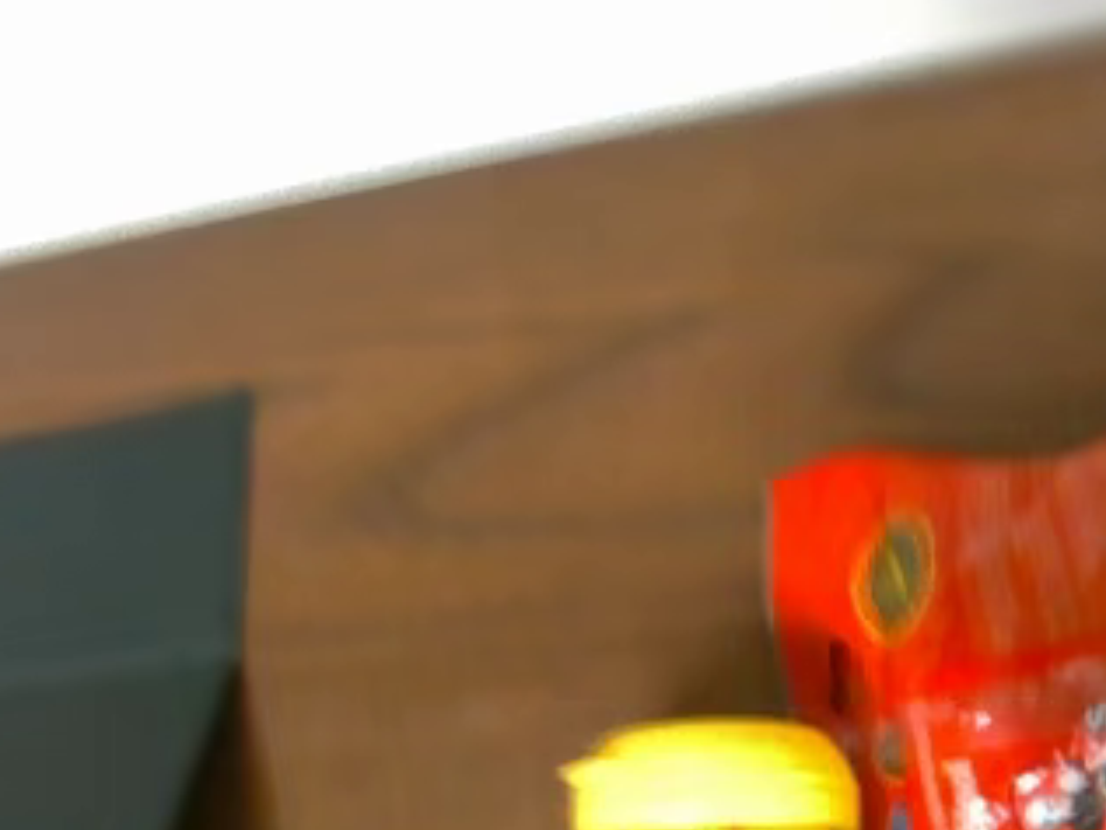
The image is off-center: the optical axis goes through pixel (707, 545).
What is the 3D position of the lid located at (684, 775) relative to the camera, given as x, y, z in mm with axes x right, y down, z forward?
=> -4, 42, 208
